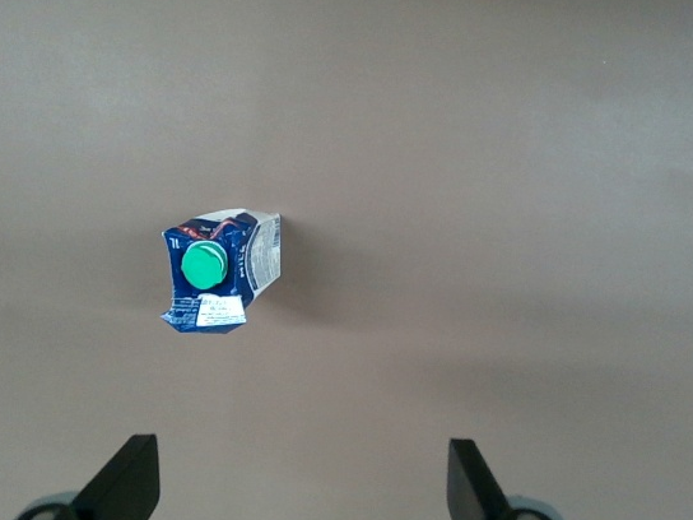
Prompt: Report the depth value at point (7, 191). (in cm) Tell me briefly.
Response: About 53.6 cm from the camera.

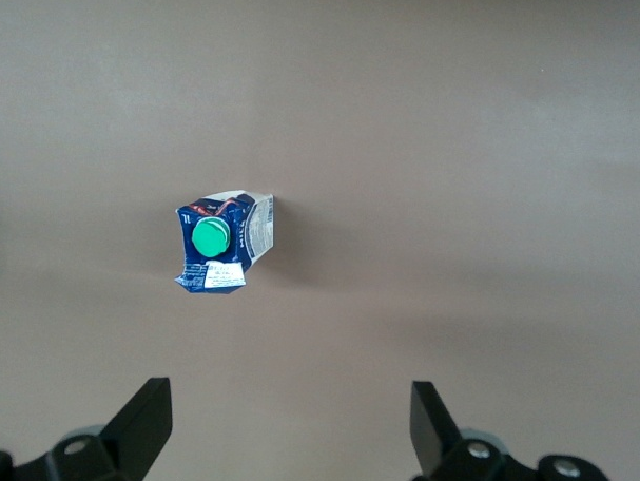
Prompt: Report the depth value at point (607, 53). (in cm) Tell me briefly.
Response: About 49.9 cm from the camera.

